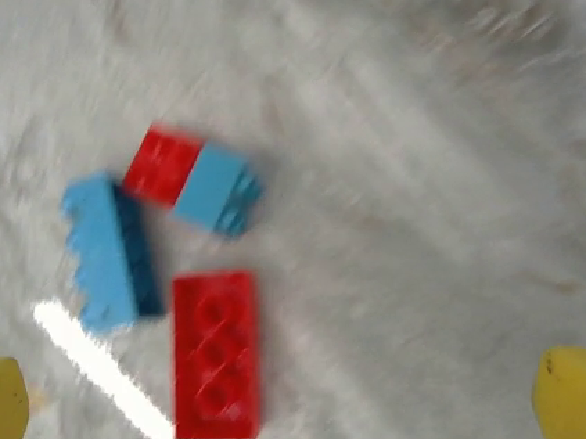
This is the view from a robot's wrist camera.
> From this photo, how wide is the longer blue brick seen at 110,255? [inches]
1.3 in
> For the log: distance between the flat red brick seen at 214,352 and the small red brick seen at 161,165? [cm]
8.1 cm
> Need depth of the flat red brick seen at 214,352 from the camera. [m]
0.215 m
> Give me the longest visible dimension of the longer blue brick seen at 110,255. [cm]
6.3 cm
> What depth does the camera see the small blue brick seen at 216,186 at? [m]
0.219 m
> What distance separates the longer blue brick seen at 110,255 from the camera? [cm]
21.8 cm
